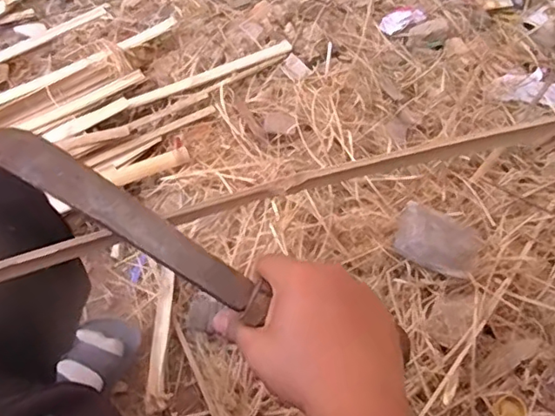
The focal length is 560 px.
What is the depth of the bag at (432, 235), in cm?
84.1
